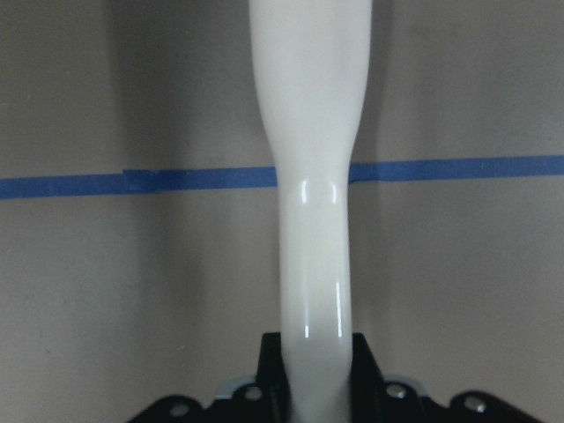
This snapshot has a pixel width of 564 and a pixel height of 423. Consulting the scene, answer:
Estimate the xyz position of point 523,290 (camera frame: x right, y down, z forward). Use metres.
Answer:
(0.128, 0.041, 0.217)

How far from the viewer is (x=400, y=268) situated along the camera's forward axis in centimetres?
21.1

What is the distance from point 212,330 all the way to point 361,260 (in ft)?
0.28

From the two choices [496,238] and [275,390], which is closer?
[275,390]

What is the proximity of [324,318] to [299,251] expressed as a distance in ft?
0.07

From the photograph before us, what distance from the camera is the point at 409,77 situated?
0.19 m

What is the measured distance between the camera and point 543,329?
0.22 meters

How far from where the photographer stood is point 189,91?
187 millimetres

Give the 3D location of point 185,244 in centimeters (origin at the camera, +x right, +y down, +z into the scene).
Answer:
(-4.8, 1.6, 20.3)

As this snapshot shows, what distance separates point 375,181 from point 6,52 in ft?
0.58

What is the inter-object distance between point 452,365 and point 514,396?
0.144 ft

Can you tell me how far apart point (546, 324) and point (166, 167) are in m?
0.22

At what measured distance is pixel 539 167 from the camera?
0.20 m

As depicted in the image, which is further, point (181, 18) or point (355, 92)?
point (181, 18)

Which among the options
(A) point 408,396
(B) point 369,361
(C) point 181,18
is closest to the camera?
(A) point 408,396

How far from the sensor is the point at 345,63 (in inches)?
4.83

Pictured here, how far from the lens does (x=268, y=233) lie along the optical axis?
0.20 m

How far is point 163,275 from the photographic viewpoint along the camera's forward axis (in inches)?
8.14

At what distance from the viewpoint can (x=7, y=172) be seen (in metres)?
0.19

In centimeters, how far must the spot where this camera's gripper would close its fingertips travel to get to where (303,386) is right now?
3.2

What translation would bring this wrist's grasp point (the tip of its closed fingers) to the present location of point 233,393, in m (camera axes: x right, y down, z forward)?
(-0.026, -0.007, -0.046)

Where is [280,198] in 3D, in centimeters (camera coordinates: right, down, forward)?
(-0.1, -0.5, 13.5)

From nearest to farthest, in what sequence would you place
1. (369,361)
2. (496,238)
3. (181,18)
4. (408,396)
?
1. (408,396)
2. (369,361)
3. (181,18)
4. (496,238)

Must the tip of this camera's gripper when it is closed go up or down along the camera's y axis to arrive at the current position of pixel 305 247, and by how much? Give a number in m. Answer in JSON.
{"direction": "up", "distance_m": 0.047}

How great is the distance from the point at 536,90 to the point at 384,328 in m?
0.14

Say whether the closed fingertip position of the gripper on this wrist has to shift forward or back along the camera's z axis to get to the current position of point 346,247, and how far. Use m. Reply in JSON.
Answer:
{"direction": "back", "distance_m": 0.027}
